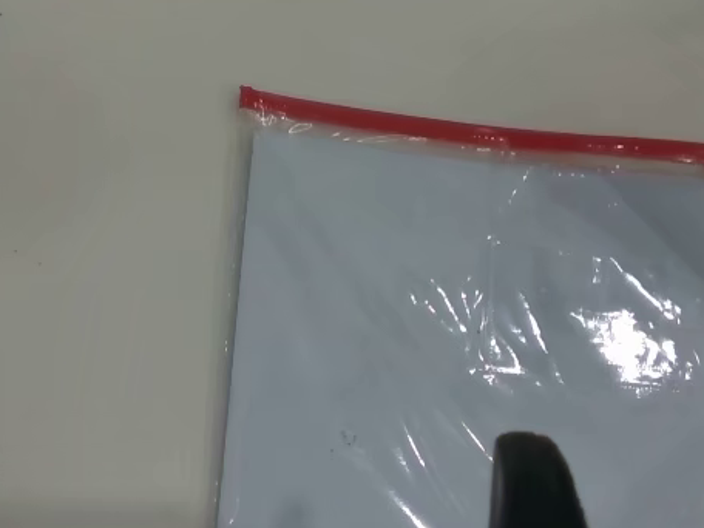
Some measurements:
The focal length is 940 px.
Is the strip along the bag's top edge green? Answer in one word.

Red.

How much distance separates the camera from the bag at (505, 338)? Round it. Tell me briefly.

The bag at (505, 338) appears at a camera distance of 41 centimetres.

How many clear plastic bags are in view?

There is one clear plastic bag in view.

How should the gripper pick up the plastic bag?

Pinch it gently by an edge, since the thin plastic is slippery and lies flat.

